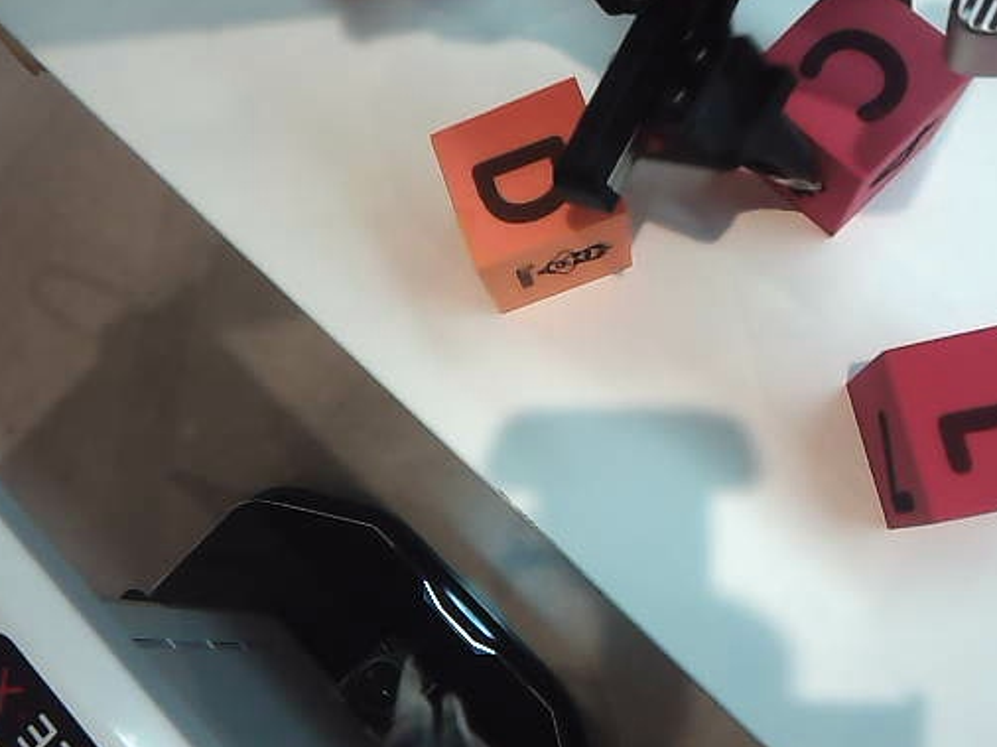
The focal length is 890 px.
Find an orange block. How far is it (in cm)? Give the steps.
Location: (534, 247)
Endpoints: (500, 107), (569, 285)
Span in pixels = √((569 − 500)² + (285 − 107)²) = 191 px
Actual span ≈ 6.5 cm
Depth = focal length × actual span ÷ span in pixels = 890 × 6.5 ÷ 191 = 30.3 cm
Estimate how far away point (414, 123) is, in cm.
35.0
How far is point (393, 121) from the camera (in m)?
0.352
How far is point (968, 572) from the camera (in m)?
0.290
